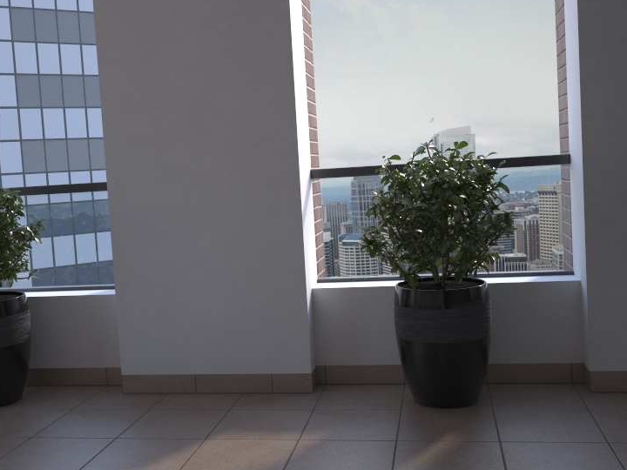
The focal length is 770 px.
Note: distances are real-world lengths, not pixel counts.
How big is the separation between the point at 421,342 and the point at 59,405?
1.84 meters

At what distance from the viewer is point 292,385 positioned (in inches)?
151

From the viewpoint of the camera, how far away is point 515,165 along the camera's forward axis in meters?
3.89

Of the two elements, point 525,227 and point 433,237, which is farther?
point 525,227

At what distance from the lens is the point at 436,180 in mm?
3202

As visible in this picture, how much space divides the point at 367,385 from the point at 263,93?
1.55 meters

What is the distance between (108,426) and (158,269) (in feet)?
2.71

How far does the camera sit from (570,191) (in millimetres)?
3883

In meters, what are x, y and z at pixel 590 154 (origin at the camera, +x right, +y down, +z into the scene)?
(1.25, -0.36, 3.52)

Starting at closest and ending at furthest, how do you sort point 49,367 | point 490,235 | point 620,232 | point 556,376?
1. point 490,235
2. point 620,232
3. point 556,376
4. point 49,367

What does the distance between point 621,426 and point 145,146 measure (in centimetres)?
251

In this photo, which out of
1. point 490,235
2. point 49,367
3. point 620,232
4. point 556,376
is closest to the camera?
point 490,235

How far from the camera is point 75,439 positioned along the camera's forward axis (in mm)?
3318

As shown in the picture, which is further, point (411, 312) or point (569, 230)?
point (569, 230)

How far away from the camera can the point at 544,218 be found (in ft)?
12.8

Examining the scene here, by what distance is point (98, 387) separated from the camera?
4138 millimetres

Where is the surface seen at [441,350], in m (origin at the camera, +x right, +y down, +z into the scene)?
(0.56, 0.50, 3.40)

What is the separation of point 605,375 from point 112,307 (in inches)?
97.9

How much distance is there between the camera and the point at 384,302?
3885mm

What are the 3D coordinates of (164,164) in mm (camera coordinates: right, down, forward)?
(-749, -356, 3844)

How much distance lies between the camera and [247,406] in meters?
3.68

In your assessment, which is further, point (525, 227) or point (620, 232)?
point (525, 227)

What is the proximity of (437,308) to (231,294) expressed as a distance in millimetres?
1061
